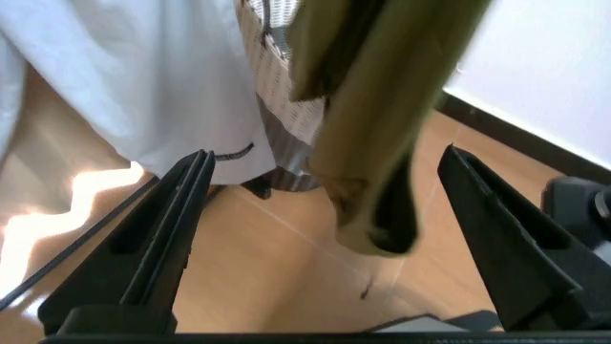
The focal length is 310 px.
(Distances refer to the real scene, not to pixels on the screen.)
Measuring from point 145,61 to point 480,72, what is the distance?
1.139 metres

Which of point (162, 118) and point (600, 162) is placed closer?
point (162, 118)

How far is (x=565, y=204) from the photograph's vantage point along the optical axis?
397mm

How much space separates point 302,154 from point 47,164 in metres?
0.551

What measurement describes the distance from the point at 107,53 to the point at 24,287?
625mm

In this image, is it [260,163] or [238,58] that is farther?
[260,163]

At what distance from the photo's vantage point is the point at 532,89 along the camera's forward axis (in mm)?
1079

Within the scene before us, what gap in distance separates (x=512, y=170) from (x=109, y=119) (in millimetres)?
1296

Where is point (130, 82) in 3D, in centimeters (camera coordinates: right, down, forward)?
(-25.4, -13.4, 45.5)

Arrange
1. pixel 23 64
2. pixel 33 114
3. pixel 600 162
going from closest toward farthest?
pixel 23 64 < pixel 33 114 < pixel 600 162

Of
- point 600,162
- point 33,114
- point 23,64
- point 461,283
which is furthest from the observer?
point 600,162

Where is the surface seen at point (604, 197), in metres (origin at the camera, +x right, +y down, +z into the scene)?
(0.372, 0.030, 0.378)

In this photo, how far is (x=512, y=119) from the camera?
3.863 feet

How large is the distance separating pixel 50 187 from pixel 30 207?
5.9cm

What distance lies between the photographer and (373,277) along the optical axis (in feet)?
2.773

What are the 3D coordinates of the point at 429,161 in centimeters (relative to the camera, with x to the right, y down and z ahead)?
(45.6, -4.1, 111.8)

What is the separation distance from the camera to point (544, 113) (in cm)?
110.4

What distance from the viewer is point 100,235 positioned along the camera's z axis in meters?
0.789

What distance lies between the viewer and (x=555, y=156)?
1.171 meters

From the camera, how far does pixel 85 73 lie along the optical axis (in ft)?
1.415

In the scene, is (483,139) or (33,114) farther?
(483,139)

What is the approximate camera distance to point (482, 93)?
1174 mm

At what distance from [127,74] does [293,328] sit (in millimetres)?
648
